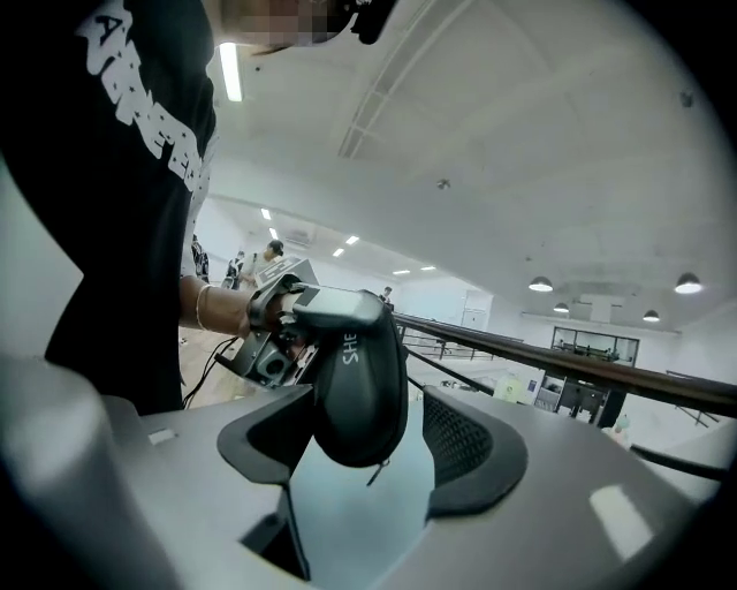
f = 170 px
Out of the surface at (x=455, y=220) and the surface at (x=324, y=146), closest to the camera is the surface at (x=324, y=146).
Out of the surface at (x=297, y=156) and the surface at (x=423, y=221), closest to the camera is the surface at (x=297, y=156).
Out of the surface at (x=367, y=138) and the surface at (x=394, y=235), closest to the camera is the surface at (x=367, y=138).
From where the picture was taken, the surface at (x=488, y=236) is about 3.66 meters away.
